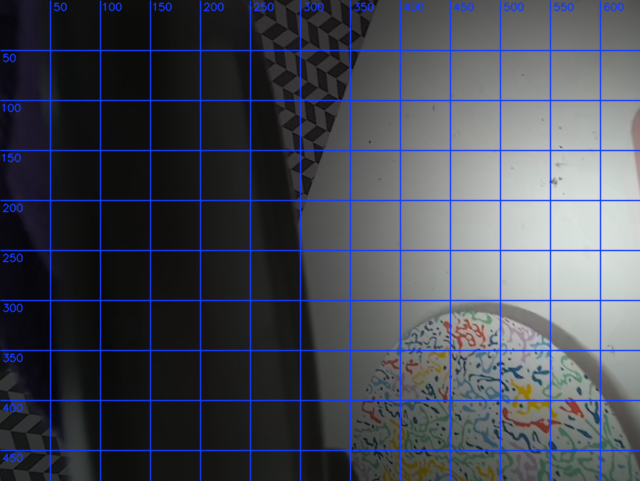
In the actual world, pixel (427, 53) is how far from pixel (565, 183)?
Roughly 23.5 cm

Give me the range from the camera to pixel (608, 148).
Roughly 39.0 cm

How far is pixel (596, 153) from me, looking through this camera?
Roughly 39.7 cm

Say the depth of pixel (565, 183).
Roughly 40.9 cm

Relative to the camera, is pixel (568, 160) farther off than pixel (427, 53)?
No

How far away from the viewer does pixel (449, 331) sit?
Roughly 44.7 cm

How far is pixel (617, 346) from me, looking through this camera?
Roughly 35.8 cm

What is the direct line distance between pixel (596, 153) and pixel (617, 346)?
Roughly 12.9 cm

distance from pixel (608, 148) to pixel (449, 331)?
Roughly 17.6 cm

